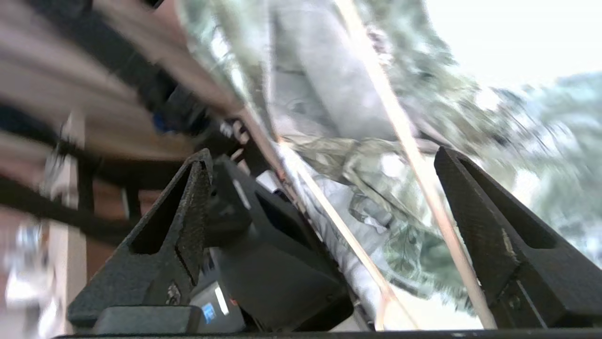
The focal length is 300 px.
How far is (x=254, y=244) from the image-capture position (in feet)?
1.000

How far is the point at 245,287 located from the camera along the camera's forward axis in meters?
0.337

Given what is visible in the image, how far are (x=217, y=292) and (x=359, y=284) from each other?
225 millimetres

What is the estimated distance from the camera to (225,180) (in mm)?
339

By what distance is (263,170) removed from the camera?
0.643 metres

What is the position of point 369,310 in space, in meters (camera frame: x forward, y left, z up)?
(0.452, -0.101, -0.209)

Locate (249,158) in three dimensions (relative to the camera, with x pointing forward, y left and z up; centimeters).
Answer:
(67.3, 11.6, 2.6)

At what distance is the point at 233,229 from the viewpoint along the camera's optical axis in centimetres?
29.9

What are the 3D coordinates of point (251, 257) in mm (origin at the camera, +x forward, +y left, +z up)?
(311, 52, -89)

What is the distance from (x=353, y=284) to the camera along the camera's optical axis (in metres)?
0.482

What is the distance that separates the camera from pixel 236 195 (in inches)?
12.74

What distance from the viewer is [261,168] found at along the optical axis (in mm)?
648

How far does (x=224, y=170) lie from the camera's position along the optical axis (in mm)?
349
